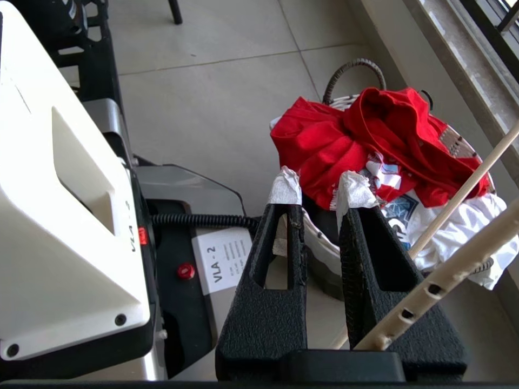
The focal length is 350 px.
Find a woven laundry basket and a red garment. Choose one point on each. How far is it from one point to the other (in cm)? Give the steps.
Woven laundry basket: pixel (320, 218), depth ≈ 58.6 cm
Red garment: pixel (325, 138), depth ≈ 57.9 cm
Offset in the image plane ≈ 13.0 cm
Depth offset = 58.6 - 57.9 = 0.7 cm
Straight-line distance = sqrt(offset in the image plane^2 + depth offset^2) = sqrt(13.0^2 + 0.7^2) = 13.0 cm
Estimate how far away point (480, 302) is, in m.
0.873
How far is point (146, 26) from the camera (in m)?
1.181
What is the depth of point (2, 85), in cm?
20.0
